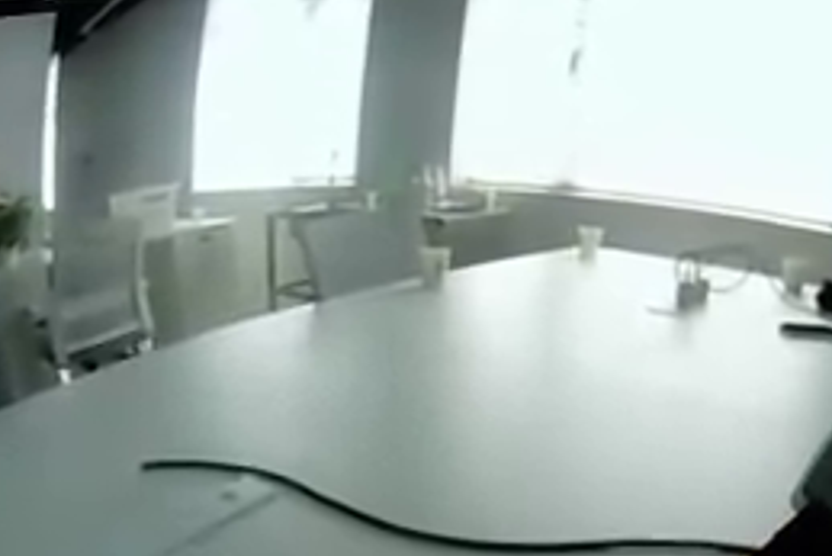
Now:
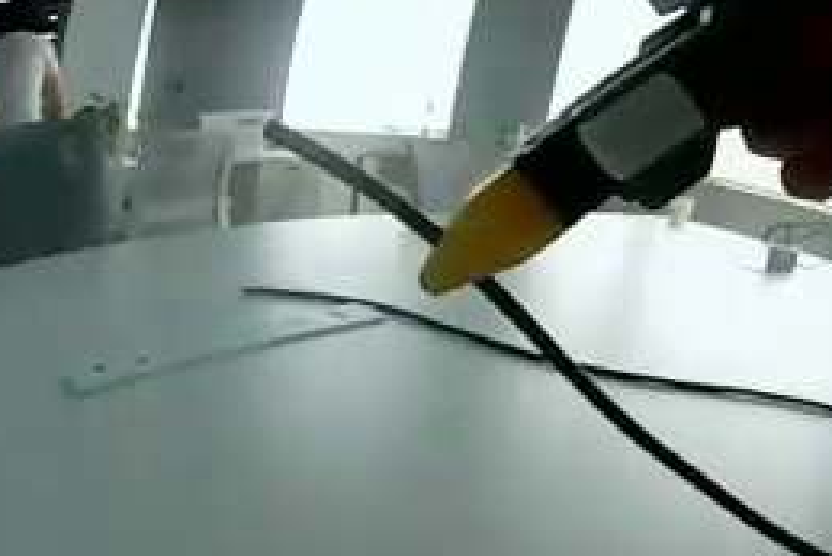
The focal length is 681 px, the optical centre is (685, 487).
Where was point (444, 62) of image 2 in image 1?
[344, 108]
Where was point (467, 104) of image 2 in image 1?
[370, 146]
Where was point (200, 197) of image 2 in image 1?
[117, 285]
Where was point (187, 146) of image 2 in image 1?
[99, 235]
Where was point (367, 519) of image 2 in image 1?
out of view
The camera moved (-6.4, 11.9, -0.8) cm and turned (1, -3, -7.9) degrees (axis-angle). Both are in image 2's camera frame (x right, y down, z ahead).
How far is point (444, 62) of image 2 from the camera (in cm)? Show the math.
In image 1: (344, 108)
Lens distortion: too large to triangulate
Estimated depth ~ 310.8 cm
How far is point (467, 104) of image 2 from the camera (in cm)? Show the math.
In image 1: (370, 146)
Lens distortion: too large to triangulate
Estimated depth ~ 311.2 cm
